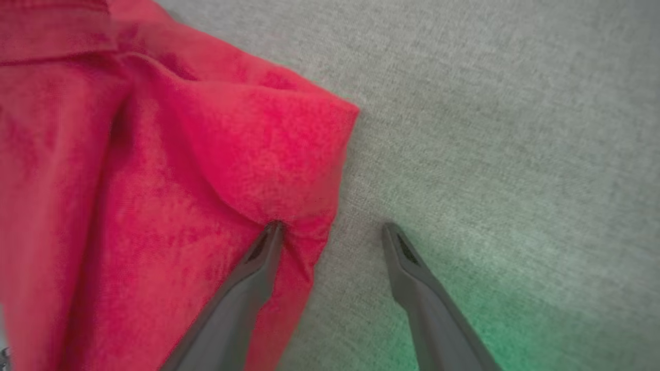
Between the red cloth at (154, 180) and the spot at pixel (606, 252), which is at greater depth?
The red cloth at (154, 180).
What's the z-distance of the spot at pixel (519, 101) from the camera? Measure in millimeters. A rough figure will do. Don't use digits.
Ninety-three millimetres.
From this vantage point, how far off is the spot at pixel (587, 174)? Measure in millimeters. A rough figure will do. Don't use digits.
Eighty-four millimetres.
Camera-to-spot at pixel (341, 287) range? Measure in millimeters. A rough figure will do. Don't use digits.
Ninety-seven millimetres.
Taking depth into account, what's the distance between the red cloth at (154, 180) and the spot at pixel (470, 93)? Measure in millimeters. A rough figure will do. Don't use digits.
One hundred thirty-four millimetres.
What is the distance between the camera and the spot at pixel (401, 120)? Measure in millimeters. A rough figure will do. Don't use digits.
One hundred one millimetres.
